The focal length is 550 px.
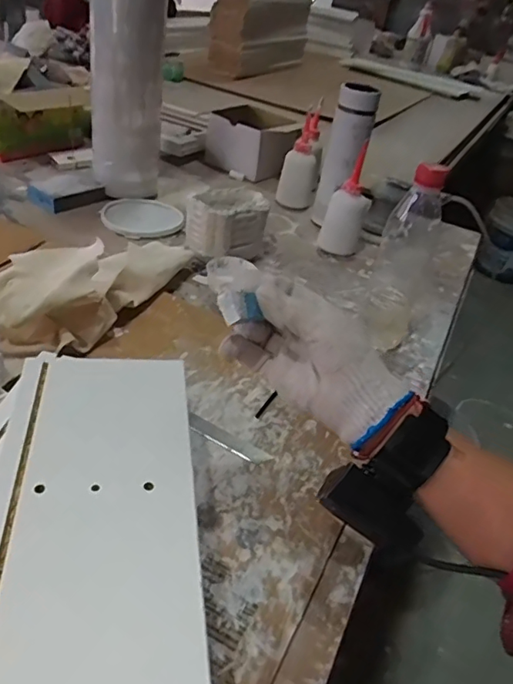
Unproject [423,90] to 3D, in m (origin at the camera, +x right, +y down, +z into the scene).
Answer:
(0.678, -1.022, 2.222)

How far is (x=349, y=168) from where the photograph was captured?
88.9cm

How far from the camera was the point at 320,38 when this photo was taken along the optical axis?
2219mm

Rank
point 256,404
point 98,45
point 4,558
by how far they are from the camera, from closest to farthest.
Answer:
point 4,558 → point 256,404 → point 98,45

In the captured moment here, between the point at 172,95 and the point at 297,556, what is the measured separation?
1537mm

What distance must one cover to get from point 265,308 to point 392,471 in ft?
0.471

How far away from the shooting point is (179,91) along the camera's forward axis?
162.4 centimetres

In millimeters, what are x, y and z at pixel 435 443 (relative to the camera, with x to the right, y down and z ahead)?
(122, 69, 371)

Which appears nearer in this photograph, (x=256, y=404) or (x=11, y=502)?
(x=11, y=502)

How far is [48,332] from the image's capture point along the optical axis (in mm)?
572

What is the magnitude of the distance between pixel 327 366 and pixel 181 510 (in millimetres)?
139

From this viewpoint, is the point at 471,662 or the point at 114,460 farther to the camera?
the point at 471,662

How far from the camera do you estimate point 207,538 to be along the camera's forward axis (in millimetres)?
427

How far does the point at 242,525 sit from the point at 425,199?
388 millimetres

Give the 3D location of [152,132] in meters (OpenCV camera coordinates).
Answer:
(-0.163, -0.327, 0.852)

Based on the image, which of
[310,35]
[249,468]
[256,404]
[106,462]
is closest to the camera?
[106,462]

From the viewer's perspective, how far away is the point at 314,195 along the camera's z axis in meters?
0.999

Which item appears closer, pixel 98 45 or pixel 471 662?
pixel 98 45

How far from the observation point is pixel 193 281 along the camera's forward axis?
0.742m

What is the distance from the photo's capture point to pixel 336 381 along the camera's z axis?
0.381 metres

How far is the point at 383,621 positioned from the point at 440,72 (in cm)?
225.0

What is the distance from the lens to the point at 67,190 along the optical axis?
2.782ft

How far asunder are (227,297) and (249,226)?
394 millimetres
